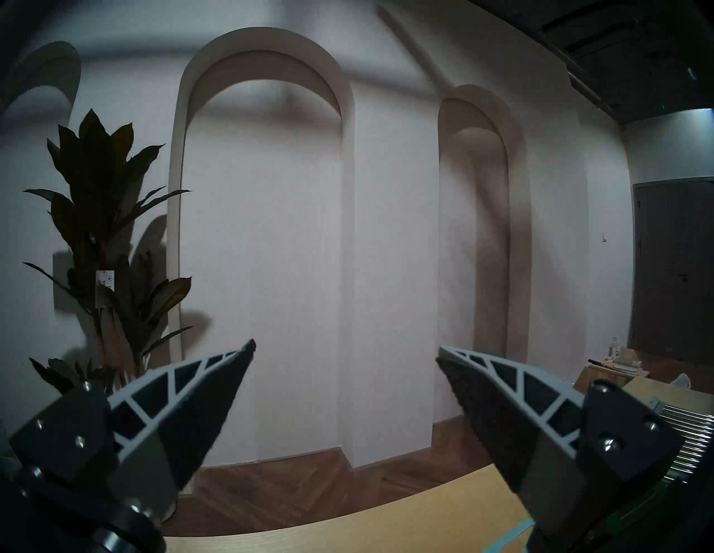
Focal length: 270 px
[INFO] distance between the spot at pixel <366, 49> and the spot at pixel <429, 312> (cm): 143.9
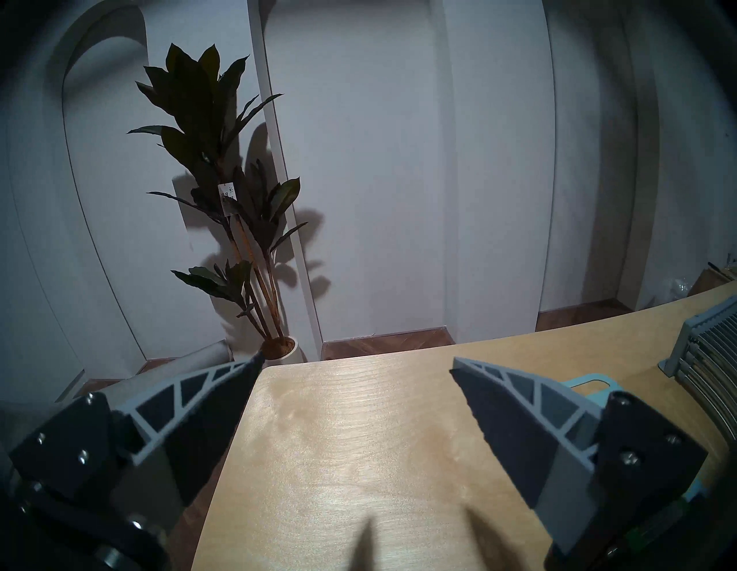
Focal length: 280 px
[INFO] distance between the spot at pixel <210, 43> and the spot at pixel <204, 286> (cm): 102.6
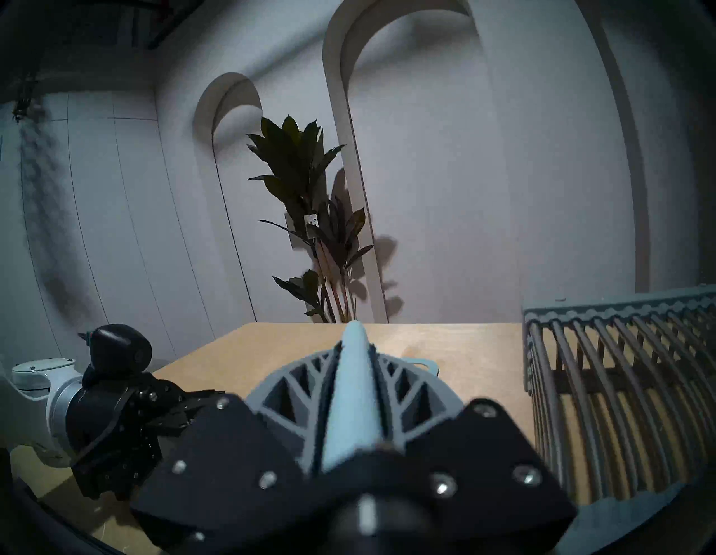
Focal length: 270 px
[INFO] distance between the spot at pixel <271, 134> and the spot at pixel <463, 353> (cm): 127.6
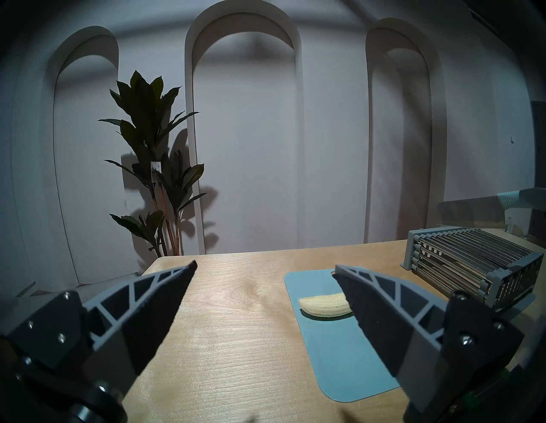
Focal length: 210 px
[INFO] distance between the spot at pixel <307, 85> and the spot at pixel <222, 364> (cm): 157.9
